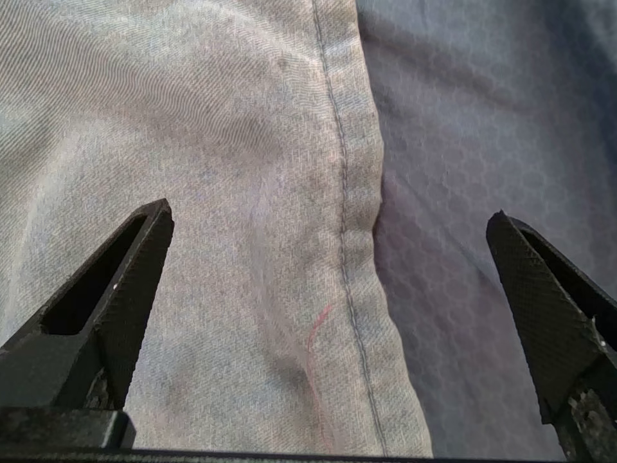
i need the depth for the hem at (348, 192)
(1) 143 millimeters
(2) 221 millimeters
1
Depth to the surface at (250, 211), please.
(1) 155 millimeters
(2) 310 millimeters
1
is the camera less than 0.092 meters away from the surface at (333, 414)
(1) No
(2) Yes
1
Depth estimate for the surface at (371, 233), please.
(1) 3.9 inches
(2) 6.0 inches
2
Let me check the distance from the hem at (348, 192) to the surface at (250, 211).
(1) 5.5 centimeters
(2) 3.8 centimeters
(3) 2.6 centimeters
2
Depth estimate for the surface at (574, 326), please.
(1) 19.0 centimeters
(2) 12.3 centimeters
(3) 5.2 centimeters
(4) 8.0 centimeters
4
